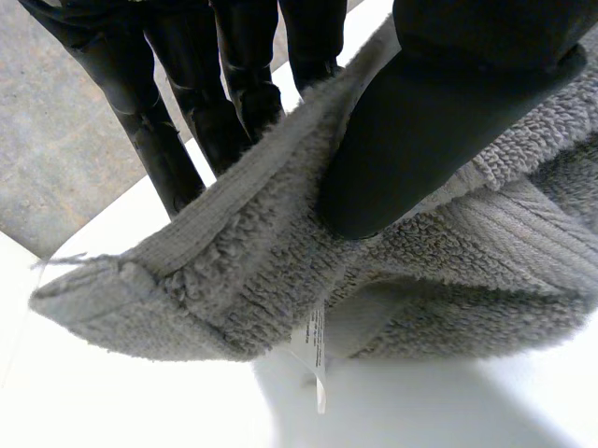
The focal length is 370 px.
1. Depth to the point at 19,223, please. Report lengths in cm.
58.6 cm
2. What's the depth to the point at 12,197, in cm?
57.2 cm
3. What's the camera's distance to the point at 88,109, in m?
0.576 m
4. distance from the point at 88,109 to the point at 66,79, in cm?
4.9 cm
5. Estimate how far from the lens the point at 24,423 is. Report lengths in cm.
28.9 cm
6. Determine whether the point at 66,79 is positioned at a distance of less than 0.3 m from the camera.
no
